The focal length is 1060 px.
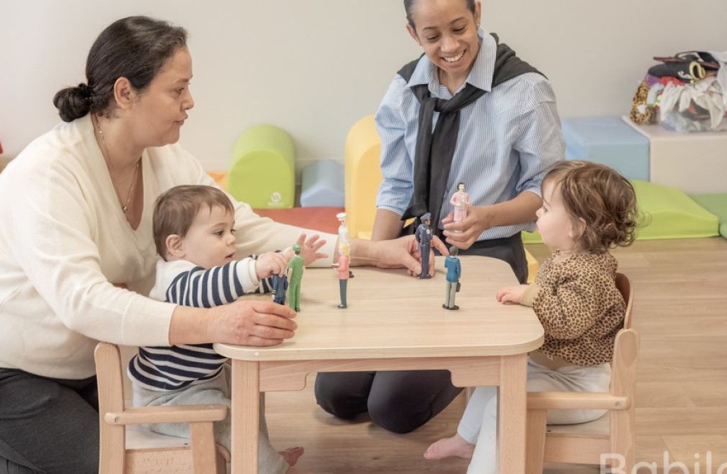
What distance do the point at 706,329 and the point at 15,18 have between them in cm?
343

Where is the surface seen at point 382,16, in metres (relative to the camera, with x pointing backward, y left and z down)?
(-4.98, -0.09, -1.04)

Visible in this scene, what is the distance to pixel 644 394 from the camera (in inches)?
122

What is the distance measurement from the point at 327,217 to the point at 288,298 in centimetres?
246

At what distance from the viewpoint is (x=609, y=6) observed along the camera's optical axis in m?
5.03

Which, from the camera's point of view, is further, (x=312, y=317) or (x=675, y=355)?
(x=675, y=355)

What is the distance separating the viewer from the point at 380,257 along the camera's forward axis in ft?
8.16

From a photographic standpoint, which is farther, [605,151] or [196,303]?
[605,151]

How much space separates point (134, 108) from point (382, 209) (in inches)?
34.3

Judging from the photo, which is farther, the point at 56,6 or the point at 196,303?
the point at 56,6

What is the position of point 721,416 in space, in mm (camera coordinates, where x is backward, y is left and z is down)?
(-2941, -987, 496)

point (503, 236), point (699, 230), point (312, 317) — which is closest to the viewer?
point (312, 317)

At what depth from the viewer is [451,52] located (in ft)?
8.71

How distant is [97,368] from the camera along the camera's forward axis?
2.15 metres

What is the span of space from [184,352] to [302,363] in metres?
0.37

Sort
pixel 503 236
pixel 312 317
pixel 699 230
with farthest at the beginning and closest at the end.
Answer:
pixel 699 230
pixel 503 236
pixel 312 317

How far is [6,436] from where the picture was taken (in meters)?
2.45

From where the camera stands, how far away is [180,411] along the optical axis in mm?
2180

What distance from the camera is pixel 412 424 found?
2.89m

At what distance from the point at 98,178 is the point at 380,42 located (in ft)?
9.26

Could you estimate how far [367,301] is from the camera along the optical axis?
227cm

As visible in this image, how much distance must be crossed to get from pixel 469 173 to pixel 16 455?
1.34 meters

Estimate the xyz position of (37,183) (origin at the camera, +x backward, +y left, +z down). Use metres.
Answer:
(-2.25, 0.70, -0.12)
